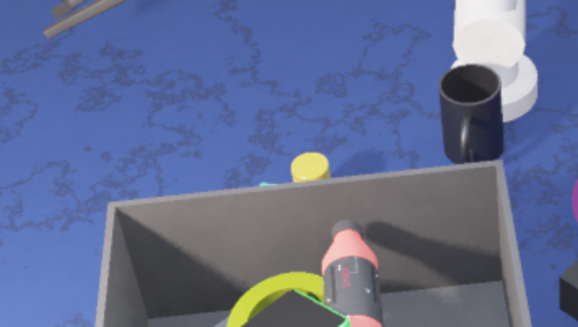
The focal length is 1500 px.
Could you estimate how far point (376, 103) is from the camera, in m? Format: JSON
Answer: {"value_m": 1.76}
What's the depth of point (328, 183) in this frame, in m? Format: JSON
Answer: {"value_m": 1.44}
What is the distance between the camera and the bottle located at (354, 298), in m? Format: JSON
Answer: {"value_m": 1.35}
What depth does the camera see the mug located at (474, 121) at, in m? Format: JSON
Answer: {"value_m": 1.62}
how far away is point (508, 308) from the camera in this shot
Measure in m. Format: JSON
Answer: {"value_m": 1.48}
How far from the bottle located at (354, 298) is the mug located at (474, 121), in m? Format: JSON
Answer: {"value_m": 0.35}
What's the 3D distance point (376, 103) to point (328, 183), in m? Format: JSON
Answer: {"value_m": 0.34}
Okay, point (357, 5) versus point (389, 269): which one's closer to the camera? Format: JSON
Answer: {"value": "point (389, 269)"}
